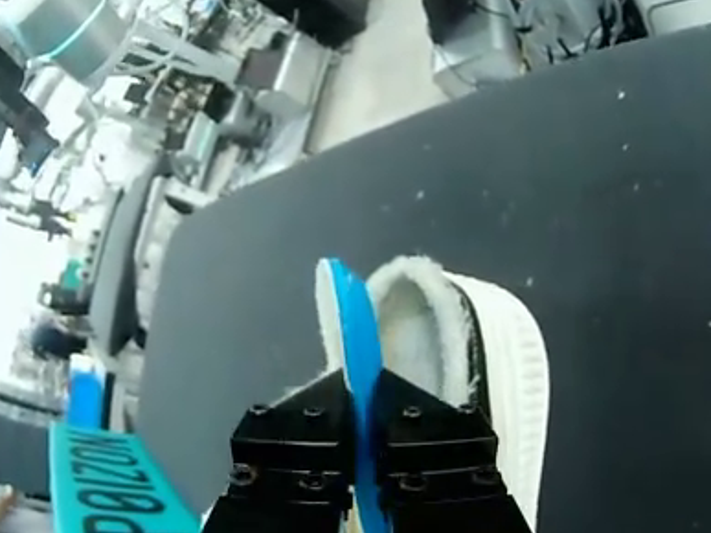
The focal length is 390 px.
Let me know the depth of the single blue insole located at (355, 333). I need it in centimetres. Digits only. 11.0
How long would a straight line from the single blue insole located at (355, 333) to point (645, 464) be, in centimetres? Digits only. 12.2
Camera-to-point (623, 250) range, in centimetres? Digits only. 13.2
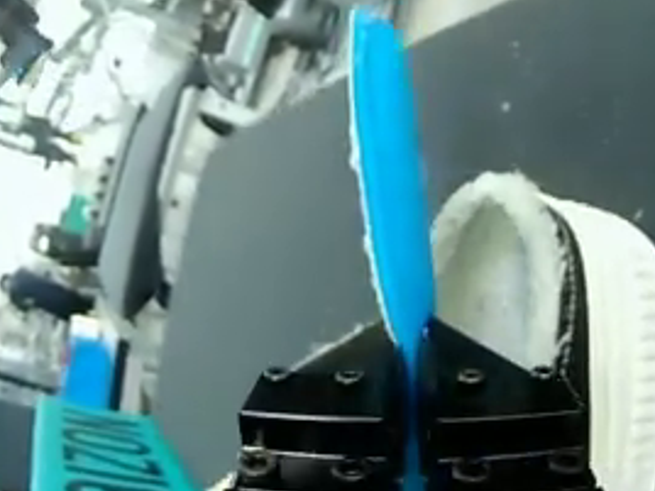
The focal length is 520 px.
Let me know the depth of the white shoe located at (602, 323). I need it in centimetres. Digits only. 11.0
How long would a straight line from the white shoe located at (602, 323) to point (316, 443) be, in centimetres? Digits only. 7.2
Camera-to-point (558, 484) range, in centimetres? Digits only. 7.2
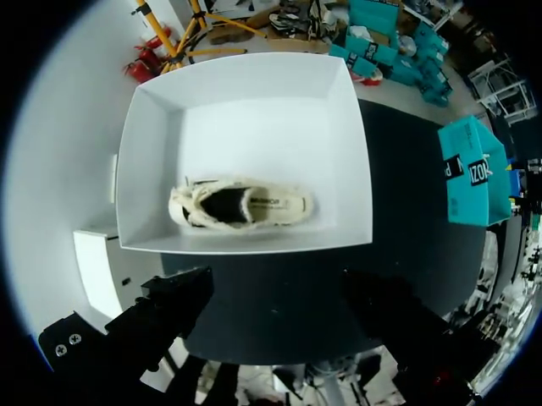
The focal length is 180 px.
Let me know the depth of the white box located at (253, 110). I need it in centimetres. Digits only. 33.7
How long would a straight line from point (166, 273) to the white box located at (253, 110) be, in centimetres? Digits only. 41.9
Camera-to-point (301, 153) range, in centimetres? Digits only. 33.9
